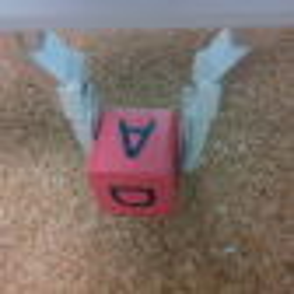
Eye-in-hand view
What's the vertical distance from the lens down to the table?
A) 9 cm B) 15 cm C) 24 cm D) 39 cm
B
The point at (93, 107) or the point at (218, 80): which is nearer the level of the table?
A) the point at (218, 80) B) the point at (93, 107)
B
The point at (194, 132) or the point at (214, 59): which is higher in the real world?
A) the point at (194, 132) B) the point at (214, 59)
B
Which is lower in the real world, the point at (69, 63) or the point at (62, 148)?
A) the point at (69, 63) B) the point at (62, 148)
B
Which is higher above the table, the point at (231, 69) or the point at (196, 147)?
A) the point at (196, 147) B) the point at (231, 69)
B
